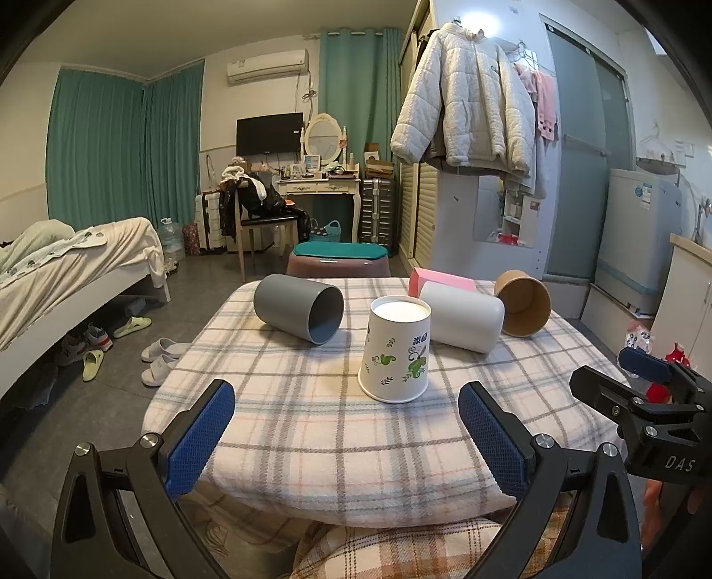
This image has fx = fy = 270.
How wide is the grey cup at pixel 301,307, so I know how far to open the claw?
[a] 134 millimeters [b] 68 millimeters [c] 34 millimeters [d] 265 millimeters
b
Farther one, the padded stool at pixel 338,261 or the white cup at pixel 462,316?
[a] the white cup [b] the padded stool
b
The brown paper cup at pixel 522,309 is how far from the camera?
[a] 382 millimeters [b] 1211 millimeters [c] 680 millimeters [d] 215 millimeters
a
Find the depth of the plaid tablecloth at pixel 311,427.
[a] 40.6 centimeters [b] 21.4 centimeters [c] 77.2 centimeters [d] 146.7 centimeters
b
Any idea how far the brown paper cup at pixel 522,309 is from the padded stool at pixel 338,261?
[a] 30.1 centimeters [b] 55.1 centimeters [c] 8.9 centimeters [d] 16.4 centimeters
b
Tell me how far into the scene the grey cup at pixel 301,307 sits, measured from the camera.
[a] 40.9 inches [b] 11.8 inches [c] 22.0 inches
b
